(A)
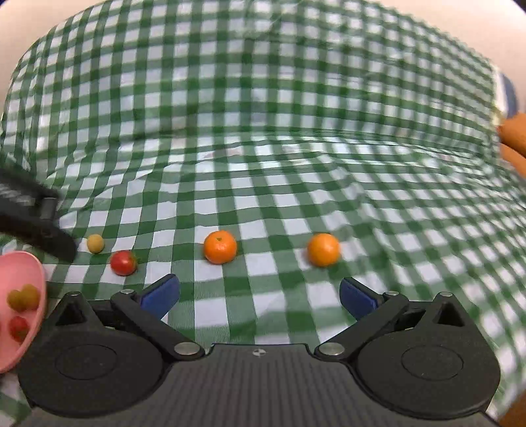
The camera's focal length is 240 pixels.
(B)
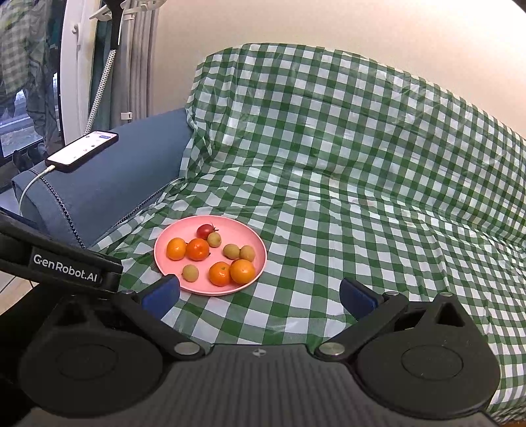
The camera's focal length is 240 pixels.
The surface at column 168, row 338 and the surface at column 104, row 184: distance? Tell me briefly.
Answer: Close to 41.3 cm.
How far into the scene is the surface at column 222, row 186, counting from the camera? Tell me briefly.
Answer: 66.0 cm from the camera.
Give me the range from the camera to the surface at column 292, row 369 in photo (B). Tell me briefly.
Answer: 5.0 cm, roughly.
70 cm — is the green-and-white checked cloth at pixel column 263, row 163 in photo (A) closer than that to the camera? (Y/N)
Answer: Y
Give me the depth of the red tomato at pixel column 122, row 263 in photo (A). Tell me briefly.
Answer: About 25.5 cm from the camera.
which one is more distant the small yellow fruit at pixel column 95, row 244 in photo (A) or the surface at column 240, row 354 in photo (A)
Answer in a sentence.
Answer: The small yellow fruit at pixel column 95, row 244 in photo (A), it's more distant.
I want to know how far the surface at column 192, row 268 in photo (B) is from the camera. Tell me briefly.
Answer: Maybe 38.6 cm.
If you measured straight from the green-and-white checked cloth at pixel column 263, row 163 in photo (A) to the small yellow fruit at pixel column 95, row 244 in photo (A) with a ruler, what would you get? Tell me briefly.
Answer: Approximately 33.2 cm.
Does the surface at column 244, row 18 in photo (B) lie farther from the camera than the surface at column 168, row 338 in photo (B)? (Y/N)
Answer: Y
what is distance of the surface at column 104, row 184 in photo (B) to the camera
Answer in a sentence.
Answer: It's 37.5 cm away.
